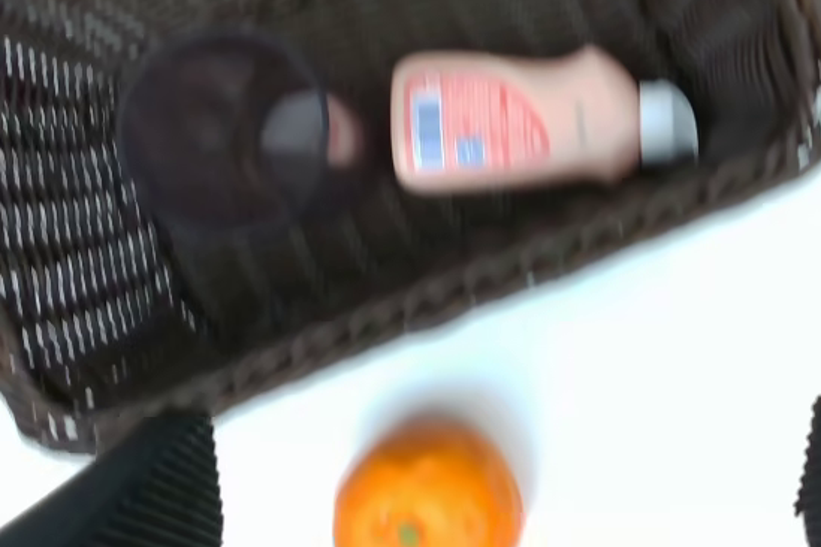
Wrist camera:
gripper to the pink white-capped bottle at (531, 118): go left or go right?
Right.
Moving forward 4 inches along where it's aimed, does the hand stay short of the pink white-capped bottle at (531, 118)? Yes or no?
Yes.
